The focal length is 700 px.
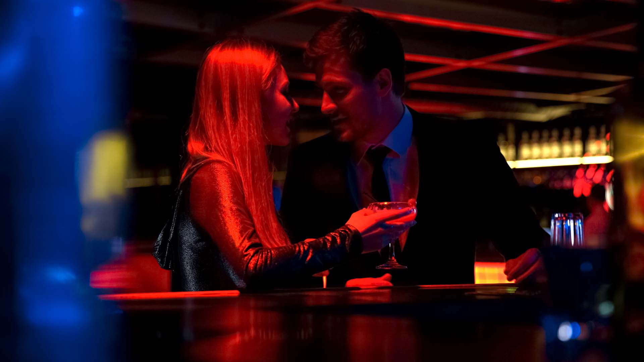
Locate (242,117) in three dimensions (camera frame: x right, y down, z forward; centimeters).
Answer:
(-21, -17, 183)

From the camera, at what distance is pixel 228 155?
1777 mm

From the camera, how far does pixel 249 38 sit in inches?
76.1

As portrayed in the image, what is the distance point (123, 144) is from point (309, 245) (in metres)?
4.54

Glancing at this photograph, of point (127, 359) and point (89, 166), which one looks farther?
point (89, 166)

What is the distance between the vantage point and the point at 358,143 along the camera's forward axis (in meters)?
2.40

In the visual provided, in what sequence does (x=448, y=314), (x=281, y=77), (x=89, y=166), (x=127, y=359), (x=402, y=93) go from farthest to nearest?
1. (x=402, y=93)
2. (x=281, y=77)
3. (x=448, y=314)
4. (x=89, y=166)
5. (x=127, y=359)

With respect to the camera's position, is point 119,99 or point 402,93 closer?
point 402,93

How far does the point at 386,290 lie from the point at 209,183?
49 centimetres

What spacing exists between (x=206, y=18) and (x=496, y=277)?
2.85 meters

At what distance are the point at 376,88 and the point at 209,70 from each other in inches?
27.2

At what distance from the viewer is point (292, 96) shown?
7898 mm

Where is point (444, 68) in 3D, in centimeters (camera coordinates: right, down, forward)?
(115, -106, 658)

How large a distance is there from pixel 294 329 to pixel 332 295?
0.57 m

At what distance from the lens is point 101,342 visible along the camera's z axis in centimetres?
77

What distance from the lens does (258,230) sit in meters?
1.77

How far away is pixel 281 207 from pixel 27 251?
1.71 metres

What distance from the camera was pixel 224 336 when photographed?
0.83 metres

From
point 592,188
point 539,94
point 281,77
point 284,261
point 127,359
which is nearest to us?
point 127,359

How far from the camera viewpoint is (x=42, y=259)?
2.44ft

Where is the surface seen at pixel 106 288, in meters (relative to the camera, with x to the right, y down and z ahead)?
(-0.33, 0.16, 1.07)

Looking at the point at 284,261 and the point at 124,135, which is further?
the point at 124,135

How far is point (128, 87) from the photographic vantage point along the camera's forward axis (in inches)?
306
